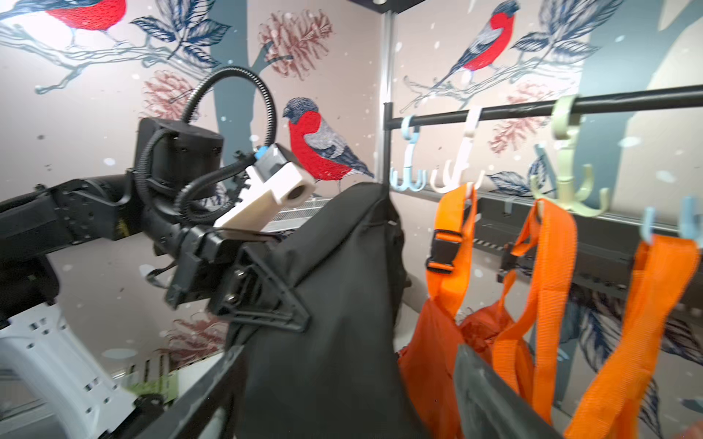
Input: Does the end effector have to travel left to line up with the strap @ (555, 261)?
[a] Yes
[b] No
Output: [b] No
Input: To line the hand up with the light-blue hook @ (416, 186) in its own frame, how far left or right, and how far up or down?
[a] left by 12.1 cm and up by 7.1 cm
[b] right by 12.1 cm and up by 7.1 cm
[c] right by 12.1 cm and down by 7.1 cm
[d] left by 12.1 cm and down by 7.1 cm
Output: [c] right by 12.1 cm and down by 7.1 cm
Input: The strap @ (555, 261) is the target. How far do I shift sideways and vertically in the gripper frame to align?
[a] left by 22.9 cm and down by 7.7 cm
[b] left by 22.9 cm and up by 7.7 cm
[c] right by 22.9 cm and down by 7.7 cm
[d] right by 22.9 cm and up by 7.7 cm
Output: [c] right by 22.9 cm and down by 7.7 cm
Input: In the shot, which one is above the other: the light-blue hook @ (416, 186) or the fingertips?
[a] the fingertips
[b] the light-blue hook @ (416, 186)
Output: [b] the light-blue hook @ (416, 186)
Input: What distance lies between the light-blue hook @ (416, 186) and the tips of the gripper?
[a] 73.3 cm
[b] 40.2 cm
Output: [b] 40.2 cm
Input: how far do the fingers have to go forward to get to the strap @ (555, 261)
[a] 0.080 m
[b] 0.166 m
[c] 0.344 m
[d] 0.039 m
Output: [b] 0.166 m
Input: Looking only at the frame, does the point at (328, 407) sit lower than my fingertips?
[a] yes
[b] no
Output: [a] yes
